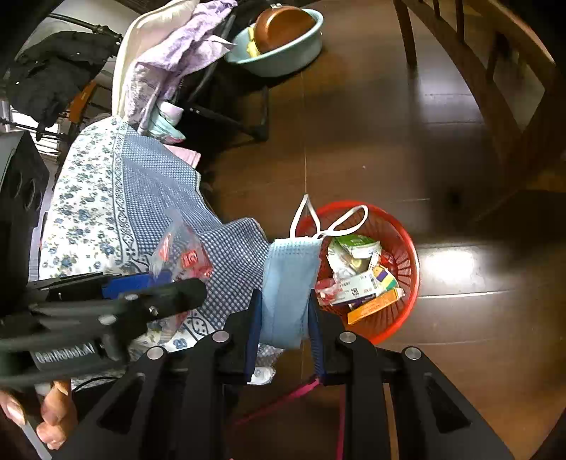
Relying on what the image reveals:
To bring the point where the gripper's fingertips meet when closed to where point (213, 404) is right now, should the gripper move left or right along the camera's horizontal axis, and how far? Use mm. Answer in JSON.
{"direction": "left", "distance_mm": 21}

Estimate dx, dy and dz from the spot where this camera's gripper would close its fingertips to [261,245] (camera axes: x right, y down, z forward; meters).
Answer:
(-0.039, -0.030, 0.253)

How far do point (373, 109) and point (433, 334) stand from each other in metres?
0.56

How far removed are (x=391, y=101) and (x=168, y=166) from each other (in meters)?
0.61

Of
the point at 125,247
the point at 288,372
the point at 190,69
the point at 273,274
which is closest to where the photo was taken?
the point at 273,274

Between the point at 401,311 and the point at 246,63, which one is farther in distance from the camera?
the point at 246,63

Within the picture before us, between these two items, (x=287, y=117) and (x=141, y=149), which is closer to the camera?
(x=141, y=149)

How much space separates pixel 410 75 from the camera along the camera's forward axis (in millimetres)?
412

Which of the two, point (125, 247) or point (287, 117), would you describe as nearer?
point (125, 247)

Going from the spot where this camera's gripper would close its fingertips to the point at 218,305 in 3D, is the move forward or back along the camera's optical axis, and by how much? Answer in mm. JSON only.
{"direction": "forward", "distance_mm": 114}

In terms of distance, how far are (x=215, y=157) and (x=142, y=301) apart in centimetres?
77.3

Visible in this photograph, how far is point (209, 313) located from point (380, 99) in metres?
0.63

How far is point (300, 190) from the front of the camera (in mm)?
551

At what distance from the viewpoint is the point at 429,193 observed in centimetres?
38.8

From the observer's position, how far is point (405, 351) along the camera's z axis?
64 mm

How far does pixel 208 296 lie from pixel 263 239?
178 mm

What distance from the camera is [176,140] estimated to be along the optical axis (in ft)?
1.65

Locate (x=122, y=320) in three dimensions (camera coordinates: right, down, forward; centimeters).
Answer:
(-6.4, 3.1, 6.5)

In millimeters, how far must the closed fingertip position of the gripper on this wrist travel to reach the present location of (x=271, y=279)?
24

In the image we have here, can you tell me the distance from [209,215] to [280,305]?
1.292 ft

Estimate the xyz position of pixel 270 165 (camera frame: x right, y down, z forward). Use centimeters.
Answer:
(-3.9, -22.0, 61.0)

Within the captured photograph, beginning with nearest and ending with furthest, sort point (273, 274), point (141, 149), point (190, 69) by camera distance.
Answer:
point (273, 274)
point (190, 69)
point (141, 149)

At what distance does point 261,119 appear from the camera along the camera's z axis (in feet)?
2.15

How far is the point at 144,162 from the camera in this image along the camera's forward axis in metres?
0.42

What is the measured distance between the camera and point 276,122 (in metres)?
0.62

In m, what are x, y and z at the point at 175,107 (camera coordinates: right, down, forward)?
(-0.258, -0.320, 0.403)

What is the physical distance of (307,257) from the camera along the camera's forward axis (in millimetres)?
113
